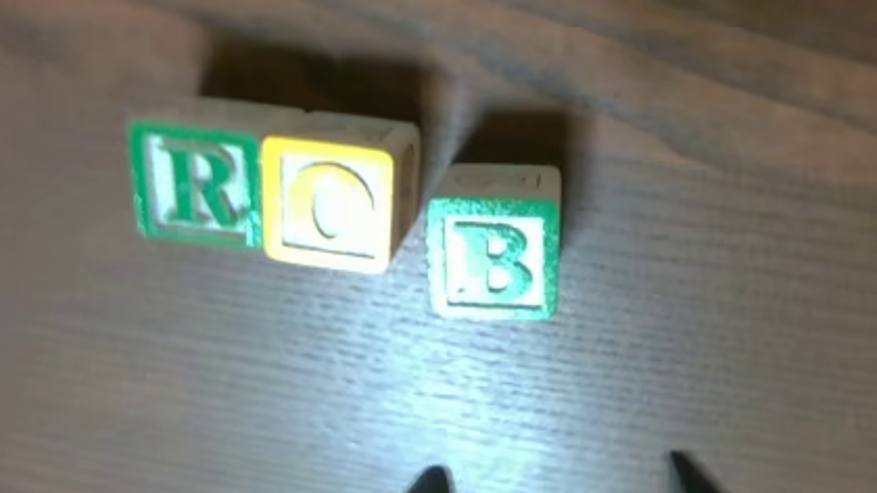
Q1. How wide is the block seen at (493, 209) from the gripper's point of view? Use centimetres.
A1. 3 cm

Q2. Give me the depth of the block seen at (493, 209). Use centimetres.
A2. 15 cm

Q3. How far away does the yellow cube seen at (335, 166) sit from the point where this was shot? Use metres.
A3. 0.15 m

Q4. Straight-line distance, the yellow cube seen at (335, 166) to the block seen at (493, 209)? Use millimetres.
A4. 36 mm

